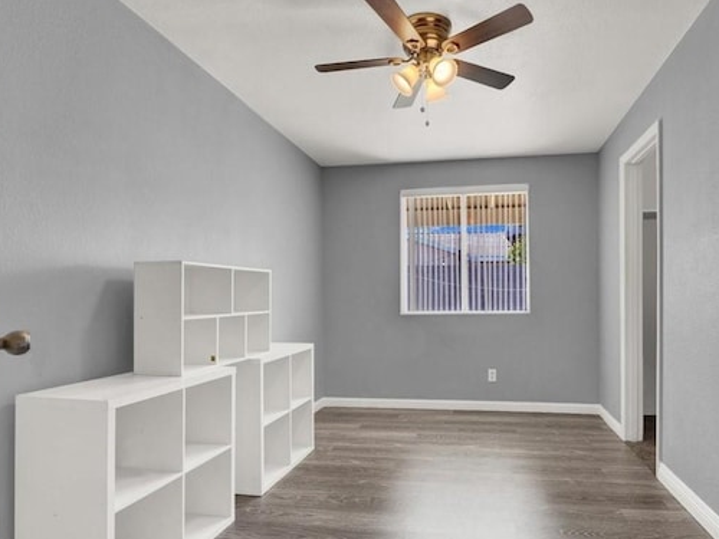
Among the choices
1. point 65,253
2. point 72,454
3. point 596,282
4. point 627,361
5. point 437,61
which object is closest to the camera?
point 72,454

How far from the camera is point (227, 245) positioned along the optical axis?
12.5 ft

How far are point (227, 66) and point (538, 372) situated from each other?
153 inches

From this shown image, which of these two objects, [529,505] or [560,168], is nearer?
[529,505]

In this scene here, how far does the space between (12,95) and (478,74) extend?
1962 millimetres

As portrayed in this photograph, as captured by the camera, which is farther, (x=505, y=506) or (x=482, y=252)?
(x=482, y=252)

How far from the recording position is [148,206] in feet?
9.61

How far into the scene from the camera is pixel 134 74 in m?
2.83

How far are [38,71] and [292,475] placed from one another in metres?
2.55

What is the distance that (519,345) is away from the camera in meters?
5.51

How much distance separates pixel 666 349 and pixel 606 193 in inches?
84.5

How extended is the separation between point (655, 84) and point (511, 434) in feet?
8.90

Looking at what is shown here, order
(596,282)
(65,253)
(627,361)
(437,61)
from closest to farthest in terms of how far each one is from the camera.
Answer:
(65,253) → (437,61) → (627,361) → (596,282)

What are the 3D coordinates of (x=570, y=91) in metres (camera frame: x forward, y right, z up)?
(3.78, 1.39, 1.17)

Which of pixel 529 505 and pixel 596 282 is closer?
pixel 529 505

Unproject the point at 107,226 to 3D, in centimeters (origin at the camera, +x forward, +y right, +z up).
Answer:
(262, -113, 19)

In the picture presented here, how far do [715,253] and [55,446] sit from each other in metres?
2.79

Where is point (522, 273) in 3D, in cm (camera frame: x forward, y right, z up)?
(562, 161, -4)

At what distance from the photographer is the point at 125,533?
245 centimetres

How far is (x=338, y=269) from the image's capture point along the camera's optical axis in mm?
5935

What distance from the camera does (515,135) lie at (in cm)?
482

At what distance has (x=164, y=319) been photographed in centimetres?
259

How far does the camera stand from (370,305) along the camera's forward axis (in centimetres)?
583
